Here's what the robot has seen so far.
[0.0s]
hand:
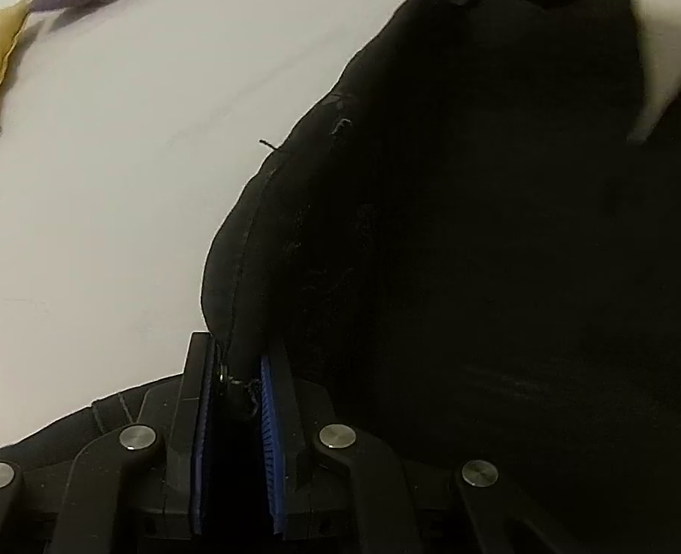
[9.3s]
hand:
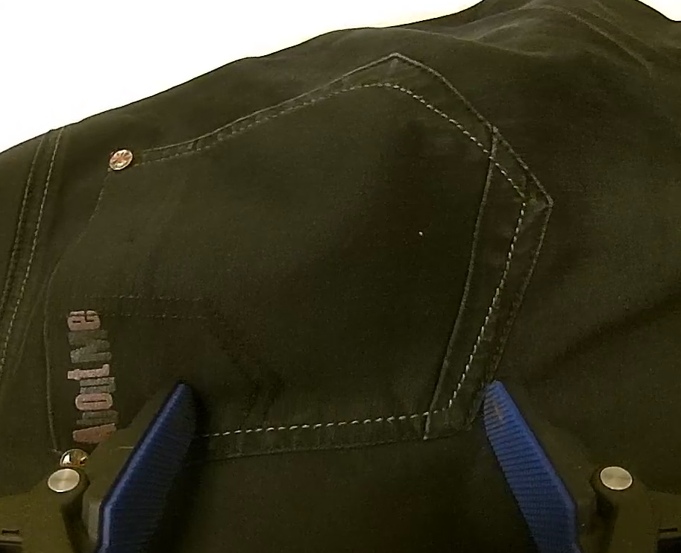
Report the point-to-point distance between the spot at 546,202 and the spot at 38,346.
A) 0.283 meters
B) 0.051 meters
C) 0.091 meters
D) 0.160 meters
D
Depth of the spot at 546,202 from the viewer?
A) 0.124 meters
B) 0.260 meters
A
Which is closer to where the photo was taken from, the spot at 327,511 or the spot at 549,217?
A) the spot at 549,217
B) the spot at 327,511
B
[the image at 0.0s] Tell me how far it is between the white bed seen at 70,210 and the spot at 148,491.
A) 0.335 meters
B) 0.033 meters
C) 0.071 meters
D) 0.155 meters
A
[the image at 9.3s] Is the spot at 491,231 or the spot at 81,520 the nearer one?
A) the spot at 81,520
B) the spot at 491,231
A
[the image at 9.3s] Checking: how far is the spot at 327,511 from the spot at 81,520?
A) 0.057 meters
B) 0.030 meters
A
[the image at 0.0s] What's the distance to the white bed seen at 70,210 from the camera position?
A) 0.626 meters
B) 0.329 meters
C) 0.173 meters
B
